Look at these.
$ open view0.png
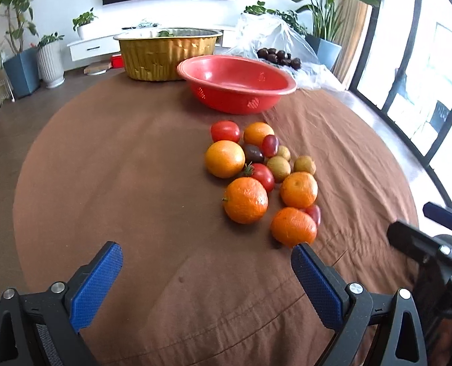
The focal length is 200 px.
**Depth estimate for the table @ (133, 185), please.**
190 mm

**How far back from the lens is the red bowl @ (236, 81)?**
379 mm

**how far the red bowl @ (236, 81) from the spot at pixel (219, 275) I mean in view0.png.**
362 mm

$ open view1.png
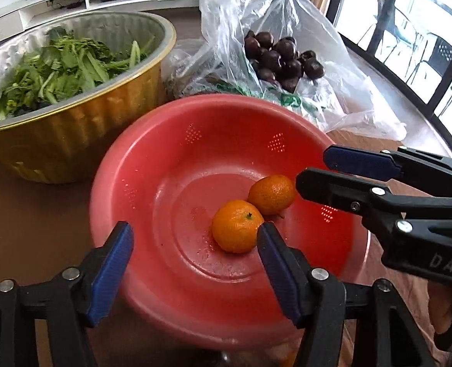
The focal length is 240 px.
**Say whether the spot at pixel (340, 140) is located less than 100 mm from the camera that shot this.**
no

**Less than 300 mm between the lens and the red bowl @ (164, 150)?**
yes

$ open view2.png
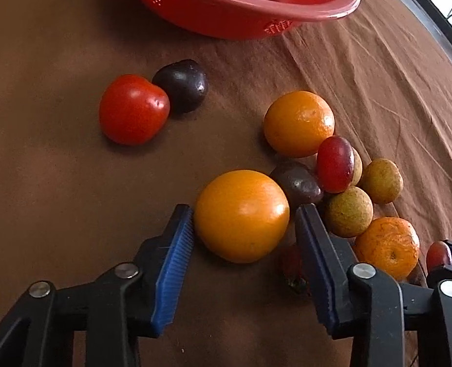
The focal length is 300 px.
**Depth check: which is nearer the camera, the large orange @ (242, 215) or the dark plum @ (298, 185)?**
the large orange

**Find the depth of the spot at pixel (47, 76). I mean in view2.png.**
136 mm

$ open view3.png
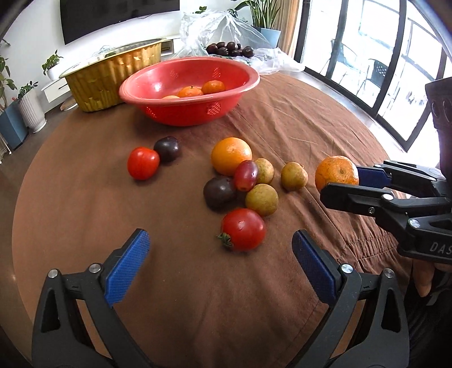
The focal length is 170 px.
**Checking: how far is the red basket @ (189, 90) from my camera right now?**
217 mm

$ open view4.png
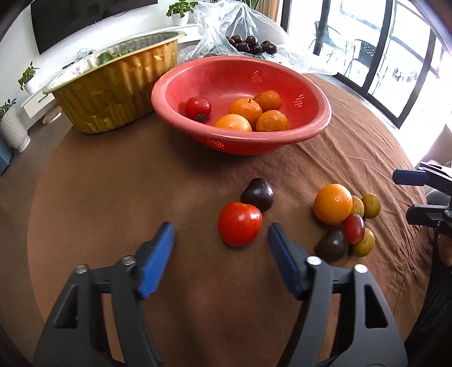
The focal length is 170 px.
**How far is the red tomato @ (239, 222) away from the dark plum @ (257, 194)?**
31 mm

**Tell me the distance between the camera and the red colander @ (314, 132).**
121 mm

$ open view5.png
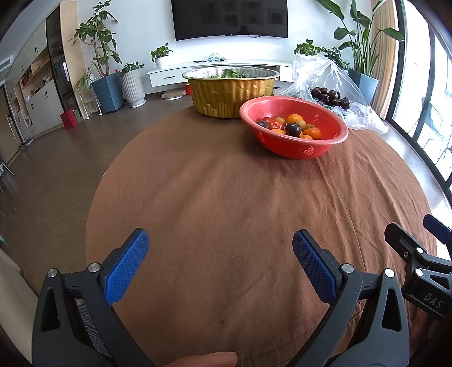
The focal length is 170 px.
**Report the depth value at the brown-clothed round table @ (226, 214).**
202 mm

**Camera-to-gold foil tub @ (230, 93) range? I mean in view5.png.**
326 mm

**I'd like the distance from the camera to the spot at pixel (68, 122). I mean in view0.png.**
252 mm

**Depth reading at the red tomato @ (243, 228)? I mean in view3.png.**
112 mm

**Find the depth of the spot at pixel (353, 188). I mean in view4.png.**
159 mm

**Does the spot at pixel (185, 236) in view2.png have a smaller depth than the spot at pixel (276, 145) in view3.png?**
yes

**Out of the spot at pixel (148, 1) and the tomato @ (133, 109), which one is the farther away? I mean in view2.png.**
the spot at pixel (148, 1)

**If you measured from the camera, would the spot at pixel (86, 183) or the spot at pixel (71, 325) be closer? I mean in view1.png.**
the spot at pixel (71, 325)

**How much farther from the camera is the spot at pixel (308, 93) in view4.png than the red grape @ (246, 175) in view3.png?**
44 mm

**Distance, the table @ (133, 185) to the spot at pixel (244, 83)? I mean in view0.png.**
307 mm

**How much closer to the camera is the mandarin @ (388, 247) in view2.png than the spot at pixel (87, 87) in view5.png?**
1577 mm

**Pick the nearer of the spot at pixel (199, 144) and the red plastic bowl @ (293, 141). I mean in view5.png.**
the red plastic bowl @ (293, 141)

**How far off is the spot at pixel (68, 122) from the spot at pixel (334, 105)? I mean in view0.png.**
560 mm

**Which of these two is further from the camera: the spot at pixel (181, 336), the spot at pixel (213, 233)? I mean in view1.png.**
the spot at pixel (213, 233)

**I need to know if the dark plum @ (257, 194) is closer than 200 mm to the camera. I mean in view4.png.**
yes

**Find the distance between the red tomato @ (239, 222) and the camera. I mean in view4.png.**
113 mm

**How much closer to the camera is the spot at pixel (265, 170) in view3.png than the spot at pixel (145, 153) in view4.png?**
34 mm

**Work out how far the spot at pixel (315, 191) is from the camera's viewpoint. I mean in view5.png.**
218 mm

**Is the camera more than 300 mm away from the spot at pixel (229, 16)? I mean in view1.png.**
no

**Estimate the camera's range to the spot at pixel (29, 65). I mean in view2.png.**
134 mm

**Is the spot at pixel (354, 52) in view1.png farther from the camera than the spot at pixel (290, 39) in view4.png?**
yes

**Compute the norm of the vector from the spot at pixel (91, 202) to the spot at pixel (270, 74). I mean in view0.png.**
364 mm

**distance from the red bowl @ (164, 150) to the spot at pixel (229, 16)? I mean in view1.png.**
161 mm

